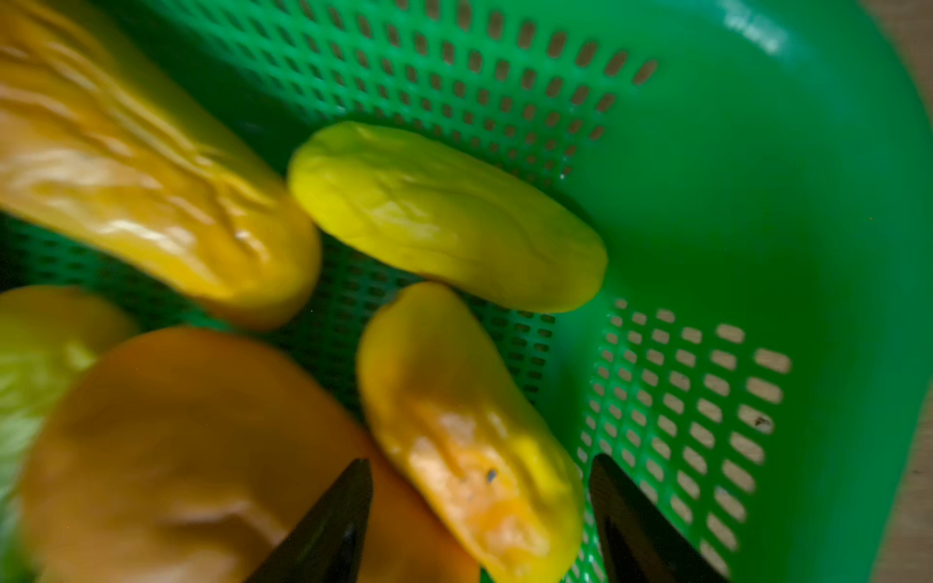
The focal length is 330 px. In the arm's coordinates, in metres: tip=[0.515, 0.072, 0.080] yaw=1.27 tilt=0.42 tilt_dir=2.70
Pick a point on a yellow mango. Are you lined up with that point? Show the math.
Yellow mango: pixel (419, 205)
Spot straight below the gripper: (470, 434)
Offset right in the picture ≈ -0.019 m
Offset up in the picture ≈ 0.078 m
Picture right, in the arm's axes = (cos(yaw), sin(yaw)) = (cos(1.27), sin(1.27)) = (0.296, 0.955)
Picture up, in the arm's axes = (-sin(yaw), cos(yaw)) = (-0.955, 0.296)
Move = offset right * picture right + offset up * picture up = -0.019 * (0.296, 0.955) + 0.078 * (-0.955, 0.296) = (-0.080, 0.005) m
Goal = tip + move = (0.515, 0.072) + (-0.080, 0.005) = (0.435, 0.077) m
Length of the move = sqrt((-0.080)^2 + 0.005^2) = 0.080 m
Lined up (within 0.02 m)? 0.080 >= 0.02, so no
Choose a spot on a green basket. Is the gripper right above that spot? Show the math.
Green basket: pixel (720, 126)
Spot straight below the gripper: (470, 434)
Offset right in the picture ≈ 0.058 m
Offset up in the picture ≈ 0.088 m
Picture right, in the arm's axes = (cos(yaw), sin(yaw)) = (cos(1.27), sin(1.27)) = (0.296, 0.955)
Picture up, in the arm's axes = (-sin(yaw), cos(yaw)) = (-0.955, 0.296)
Move = offset right * picture right + offset up * picture up = 0.058 * (0.296, 0.955) + 0.088 * (-0.955, 0.296) = (-0.067, 0.081) m
Goal = tip + move = (0.515, 0.072) + (-0.067, 0.081) = (0.448, 0.153) m
Length of the move = sqrt((-0.067)^2 + 0.081^2) = 0.105 m
Lined up (within 0.02 m)? 0.105 >= 0.02, so no
